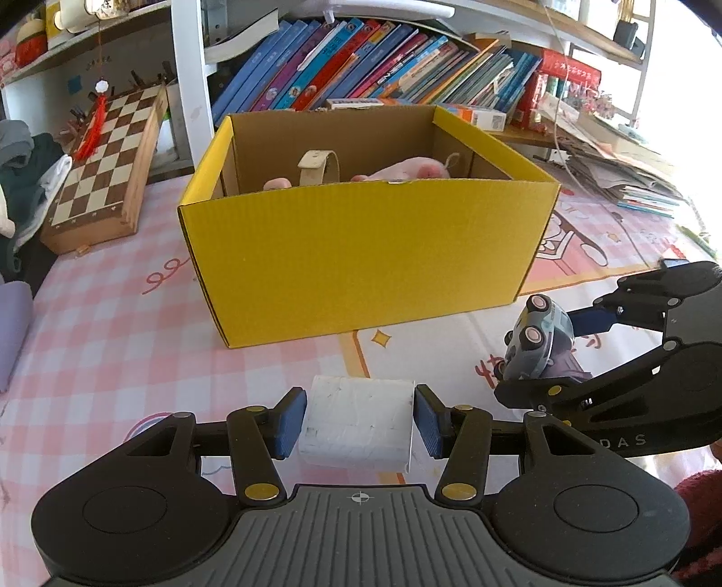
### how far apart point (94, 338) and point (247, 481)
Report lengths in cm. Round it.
Roughly 27 cm in a straight line.

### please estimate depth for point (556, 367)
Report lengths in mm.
Estimated at 162 mm.

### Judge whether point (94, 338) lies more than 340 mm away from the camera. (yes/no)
no

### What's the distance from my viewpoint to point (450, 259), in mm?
Point (450, 259) sits about 217 mm away.

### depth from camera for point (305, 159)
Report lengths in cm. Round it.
Maybe 27 cm.

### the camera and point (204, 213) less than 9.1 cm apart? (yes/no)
no

